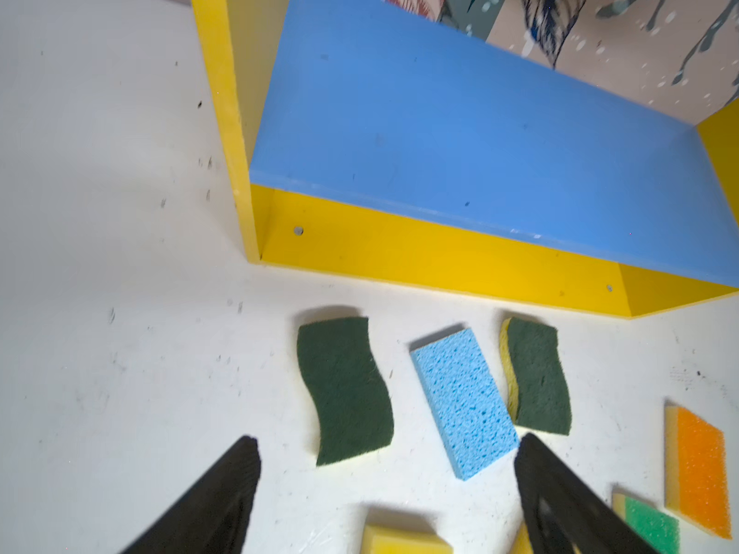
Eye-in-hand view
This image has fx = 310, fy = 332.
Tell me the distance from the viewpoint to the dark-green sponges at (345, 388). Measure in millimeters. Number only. 280
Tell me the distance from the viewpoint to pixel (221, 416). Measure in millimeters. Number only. 272
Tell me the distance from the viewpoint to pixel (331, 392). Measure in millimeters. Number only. 277
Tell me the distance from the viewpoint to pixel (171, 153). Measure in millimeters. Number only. 333
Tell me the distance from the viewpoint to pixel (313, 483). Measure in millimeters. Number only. 273
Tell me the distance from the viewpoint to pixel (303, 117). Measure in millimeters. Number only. 214
